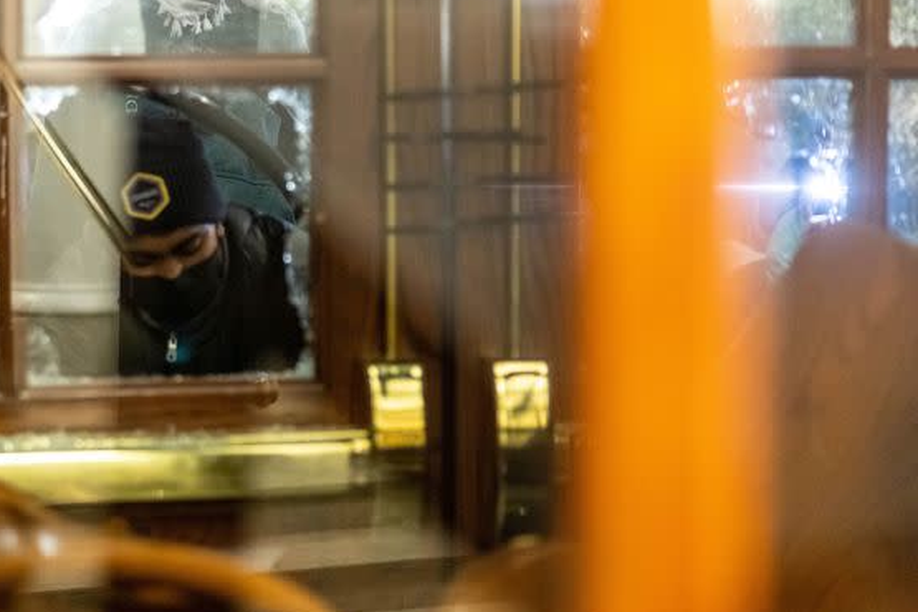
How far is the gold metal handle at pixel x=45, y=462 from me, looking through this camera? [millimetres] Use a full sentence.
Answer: From the lens, the gold metal handle at pixel x=45, y=462 is about 3001 millimetres away.
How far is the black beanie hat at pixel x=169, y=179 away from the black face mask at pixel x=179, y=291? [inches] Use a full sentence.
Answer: Measured point to point, the black beanie hat at pixel x=169, y=179 and the black face mask at pixel x=179, y=291 are 5.8 inches apart.
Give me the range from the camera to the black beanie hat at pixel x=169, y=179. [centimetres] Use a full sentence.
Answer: The black beanie hat at pixel x=169, y=179 appears at a camera distance of 317.3 centimetres.
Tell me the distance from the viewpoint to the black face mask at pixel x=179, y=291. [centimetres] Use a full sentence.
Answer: The estimated depth of the black face mask at pixel x=179, y=291 from the camera is 320.3 centimetres.
